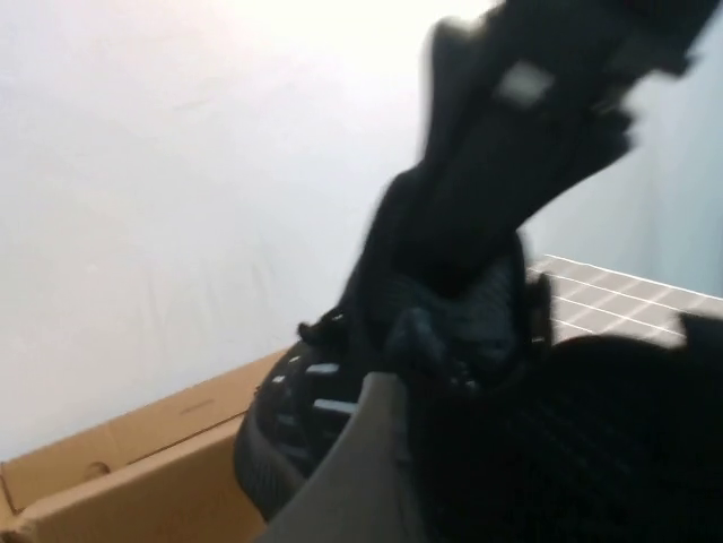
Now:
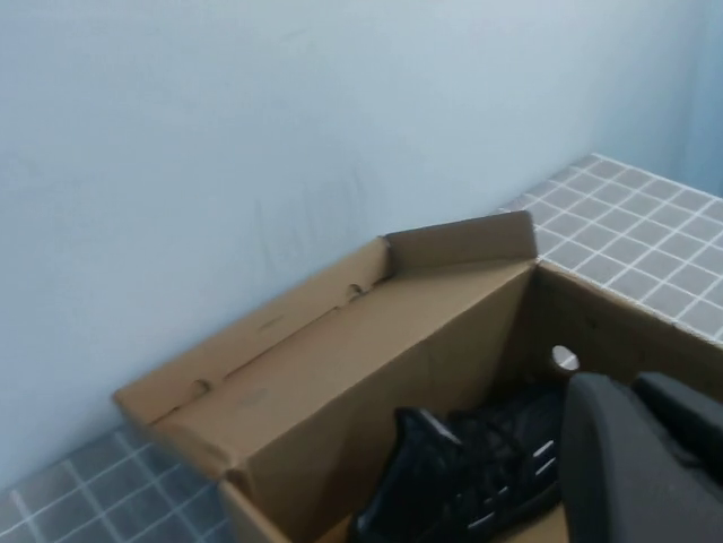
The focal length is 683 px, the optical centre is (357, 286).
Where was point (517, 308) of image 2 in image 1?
hidden
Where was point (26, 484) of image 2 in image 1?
out of view
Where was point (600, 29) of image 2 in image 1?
hidden
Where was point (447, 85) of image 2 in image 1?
[362, 156]
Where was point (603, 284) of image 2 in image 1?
hidden
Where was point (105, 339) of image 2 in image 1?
out of view
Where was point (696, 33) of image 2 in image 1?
[643, 131]
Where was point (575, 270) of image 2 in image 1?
hidden
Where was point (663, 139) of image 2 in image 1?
[623, 239]
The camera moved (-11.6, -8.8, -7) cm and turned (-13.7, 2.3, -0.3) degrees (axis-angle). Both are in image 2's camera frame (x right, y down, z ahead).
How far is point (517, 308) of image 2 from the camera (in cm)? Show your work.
Match in image 1: hidden, so can't triangulate
Estimated depth ~ 60.2 cm
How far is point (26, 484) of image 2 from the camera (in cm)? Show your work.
Match in image 1: out of view, so can't triangulate
Estimated depth ~ 61.6 cm
